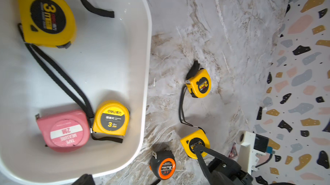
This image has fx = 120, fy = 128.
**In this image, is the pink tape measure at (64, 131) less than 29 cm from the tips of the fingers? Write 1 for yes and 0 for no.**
1

